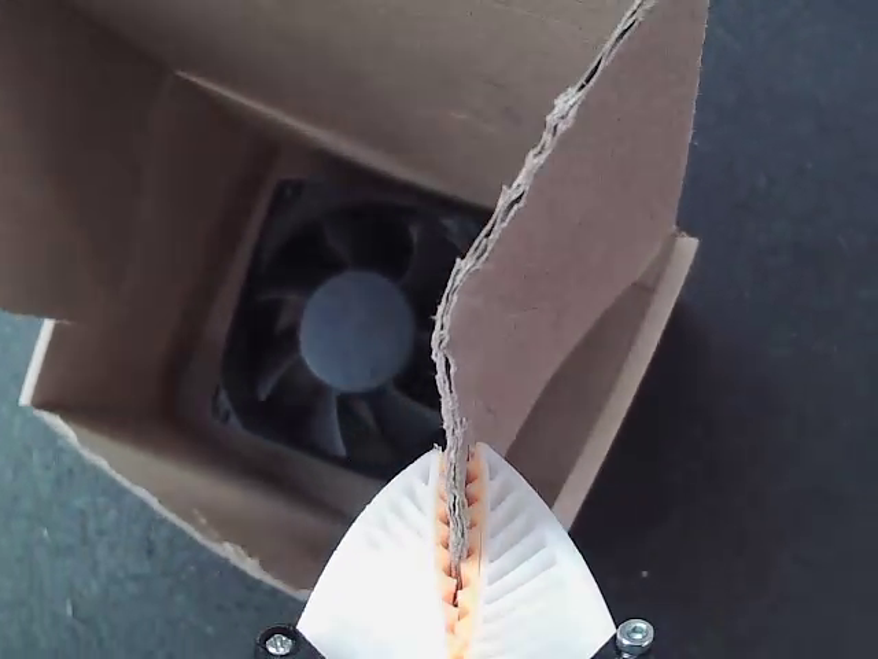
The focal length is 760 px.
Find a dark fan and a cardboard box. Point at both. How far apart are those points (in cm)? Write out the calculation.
Dark fan: pixel (327, 367), depth ≈ 24.8 cm
Cardboard box: pixel (157, 117), depth ≈ 22.5 cm
Gap in the image plane ≈ 10.1 cm
Depth gap = 24.8 − 22.5 = 2.3 cm
Total distance = √(gap in the image plane² + depth gap²) = √(10.1² + 2.3²) = 10.4 cm
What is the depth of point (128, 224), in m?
0.236
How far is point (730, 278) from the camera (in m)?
0.256
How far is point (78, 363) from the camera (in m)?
0.231
